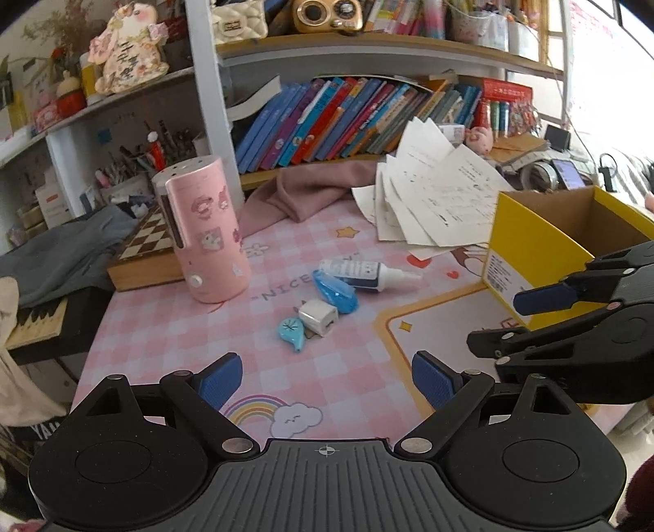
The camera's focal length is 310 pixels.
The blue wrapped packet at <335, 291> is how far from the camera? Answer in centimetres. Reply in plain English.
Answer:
The distance between the lens and the blue wrapped packet at <335, 291> is 31.0 cm.
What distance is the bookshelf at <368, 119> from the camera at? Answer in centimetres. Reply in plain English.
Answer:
The bookshelf at <368, 119> sits 62.4 cm from the camera.
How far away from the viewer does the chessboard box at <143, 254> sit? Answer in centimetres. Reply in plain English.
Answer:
The camera is separated from the chessboard box at <143, 254> by 38.3 cm.
